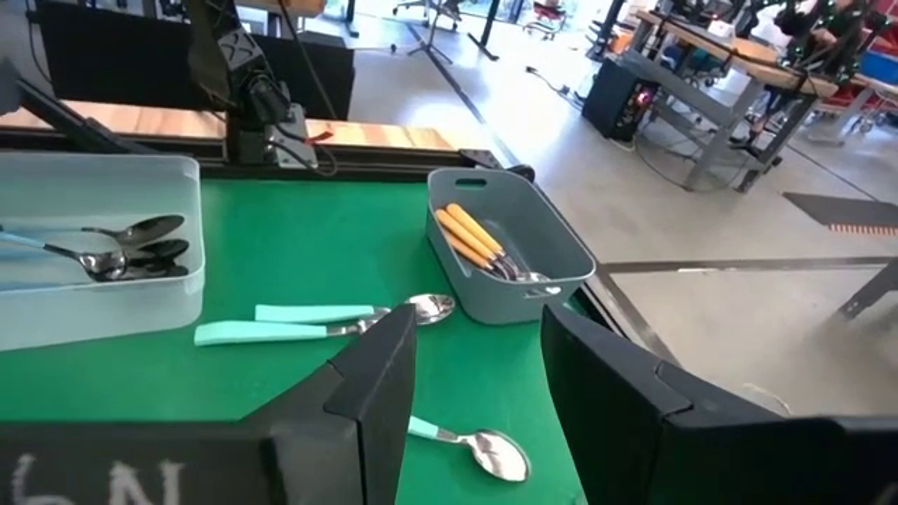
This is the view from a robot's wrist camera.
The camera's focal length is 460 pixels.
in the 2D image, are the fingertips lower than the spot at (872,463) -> No.
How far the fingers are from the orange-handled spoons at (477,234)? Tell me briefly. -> About 17.5 inches from the orange-handled spoons at (477,234).
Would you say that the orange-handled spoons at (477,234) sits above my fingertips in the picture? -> Yes.
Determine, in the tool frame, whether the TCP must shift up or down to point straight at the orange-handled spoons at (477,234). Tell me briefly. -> You'd move down.
